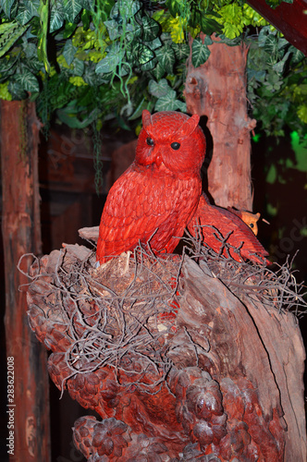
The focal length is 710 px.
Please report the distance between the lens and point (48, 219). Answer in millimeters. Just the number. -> 2945
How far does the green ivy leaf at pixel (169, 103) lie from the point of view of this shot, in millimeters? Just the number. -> 2074
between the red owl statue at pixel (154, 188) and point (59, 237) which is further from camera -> point (59, 237)
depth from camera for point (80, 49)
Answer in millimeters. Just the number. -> 2001
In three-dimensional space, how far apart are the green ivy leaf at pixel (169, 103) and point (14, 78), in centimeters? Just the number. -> 46.4
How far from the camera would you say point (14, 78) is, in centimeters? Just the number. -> 209.4
